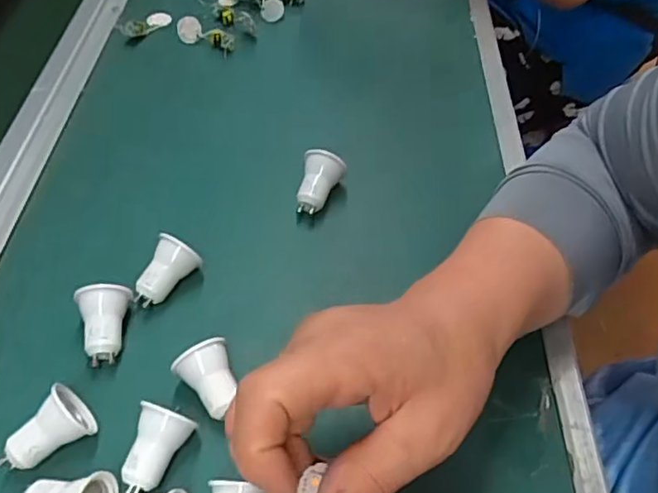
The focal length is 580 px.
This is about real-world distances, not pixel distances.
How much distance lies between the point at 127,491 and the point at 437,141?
1.617 feet

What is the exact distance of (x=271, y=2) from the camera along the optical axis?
598 millimetres

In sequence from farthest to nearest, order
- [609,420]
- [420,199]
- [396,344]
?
[420,199] → [609,420] → [396,344]

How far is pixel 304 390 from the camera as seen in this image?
0.209 meters

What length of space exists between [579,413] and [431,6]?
0.459 meters

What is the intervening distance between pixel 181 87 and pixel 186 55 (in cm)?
3.1

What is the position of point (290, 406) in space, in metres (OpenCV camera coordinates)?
(-0.013, 0.056, 0.206)

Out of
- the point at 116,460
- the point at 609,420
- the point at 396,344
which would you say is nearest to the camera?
the point at 396,344

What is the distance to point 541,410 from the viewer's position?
1.111 feet

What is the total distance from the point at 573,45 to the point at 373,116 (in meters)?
0.315

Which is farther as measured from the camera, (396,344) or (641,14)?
(641,14)

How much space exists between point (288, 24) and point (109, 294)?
1.204ft

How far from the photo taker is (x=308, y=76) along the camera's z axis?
2.019 ft

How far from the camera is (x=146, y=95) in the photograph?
0.584m

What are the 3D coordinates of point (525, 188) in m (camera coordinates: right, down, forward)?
(0.124, -0.037, 0.370)

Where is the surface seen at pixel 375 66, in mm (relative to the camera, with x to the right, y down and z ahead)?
(50, -193, 624)

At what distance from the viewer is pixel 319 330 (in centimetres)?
23.4

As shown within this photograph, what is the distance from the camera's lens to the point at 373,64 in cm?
62.6

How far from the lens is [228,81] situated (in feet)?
1.957

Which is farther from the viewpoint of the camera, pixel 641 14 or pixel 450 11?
pixel 641 14

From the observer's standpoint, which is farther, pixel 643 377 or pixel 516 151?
pixel 516 151

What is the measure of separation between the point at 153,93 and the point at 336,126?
19.2 cm

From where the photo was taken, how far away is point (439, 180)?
2.254 feet
